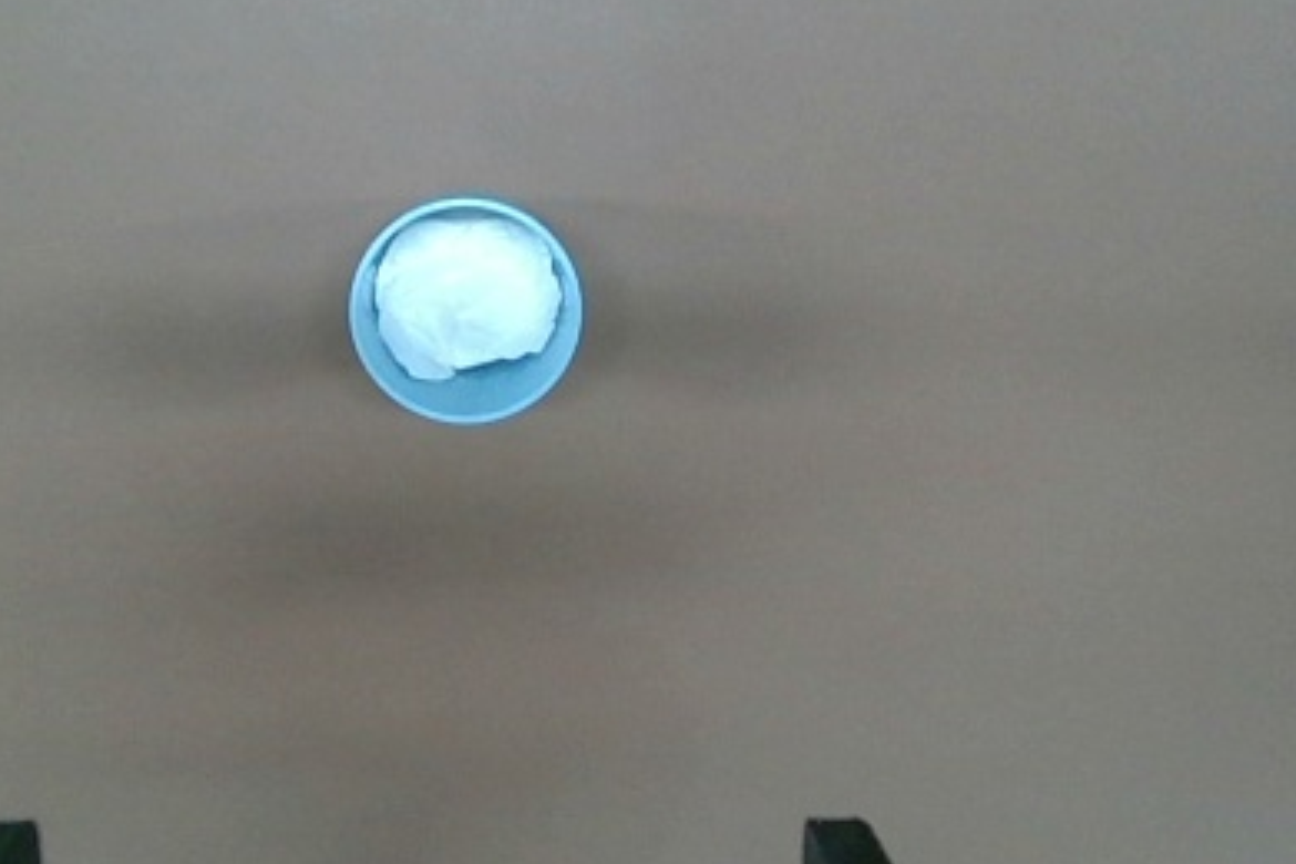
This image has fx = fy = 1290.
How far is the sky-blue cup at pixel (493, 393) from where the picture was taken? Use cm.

50.1 cm

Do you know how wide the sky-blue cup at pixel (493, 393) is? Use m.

0.090 m

